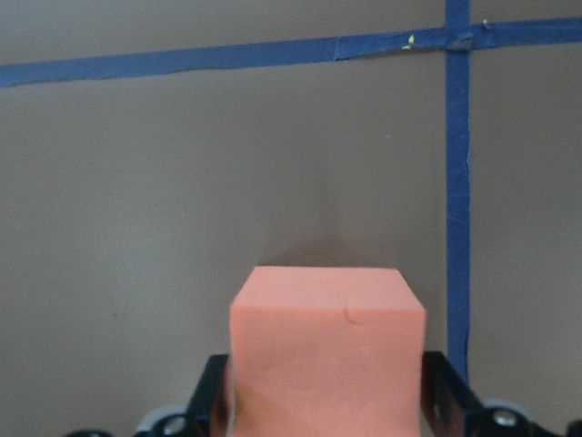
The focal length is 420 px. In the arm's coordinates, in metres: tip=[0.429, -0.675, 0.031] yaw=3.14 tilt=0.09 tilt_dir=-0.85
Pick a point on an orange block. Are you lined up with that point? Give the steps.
Orange block: pixel (327, 356)
Where the gripper would land: (324, 371)
Error right in the picture ≈ 0.001 m
Error up in the picture ≈ 0.017 m
Picture right, in the arm's axes = (cos(yaw), sin(yaw)) = (cos(3.14), sin(3.14)) = (-1.000, 0.002)
Picture up, in the arm's axes = (-sin(yaw), cos(yaw)) = (-0.002, -1.000)
Move = error right * picture right + error up * picture up = 0.001 * (-1.000, 0.002) + 0.017 * (-0.002, -1.000) = (-0.001, -0.017) m
New position = tip + move = (0.429, -0.675) + (-0.001, -0.017) = (0.428, -0.692) m
Distance to move = sqrt((-0.001)^2 + (-0.017)^2) = 0.017 m
Lined up (within 0.02 m)? 0.017 < 0.02, so yes
